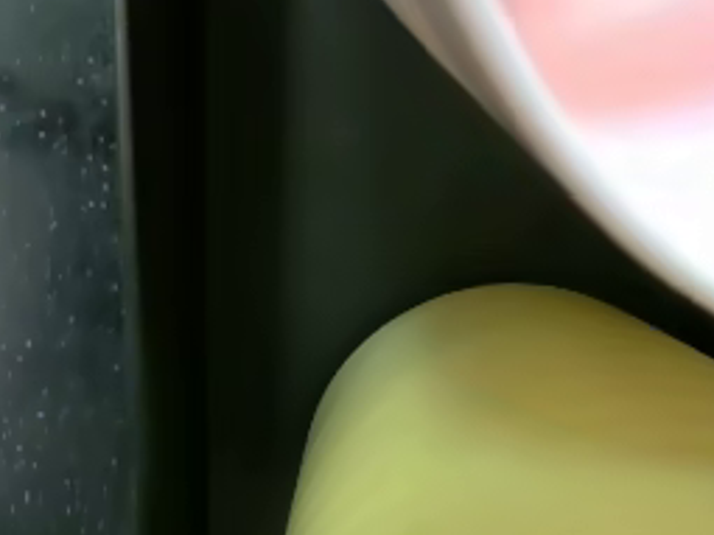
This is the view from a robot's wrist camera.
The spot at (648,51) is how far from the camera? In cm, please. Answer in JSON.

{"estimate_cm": 13.1}

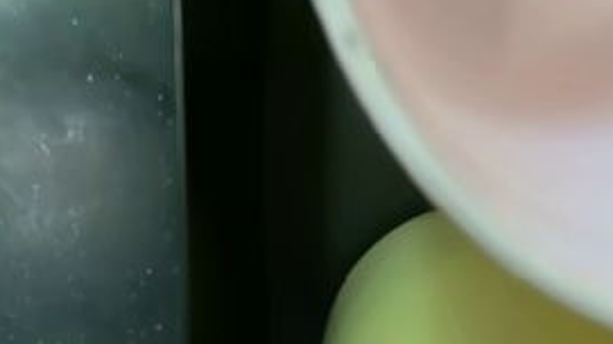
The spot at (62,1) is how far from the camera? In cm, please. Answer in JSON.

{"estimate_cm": 12.6}

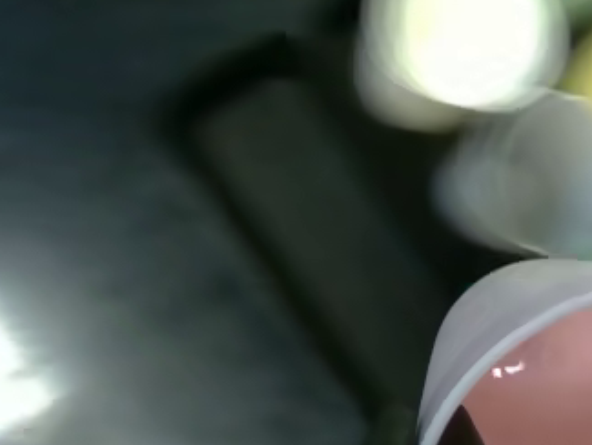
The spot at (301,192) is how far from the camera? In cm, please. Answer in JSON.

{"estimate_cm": 32.5}

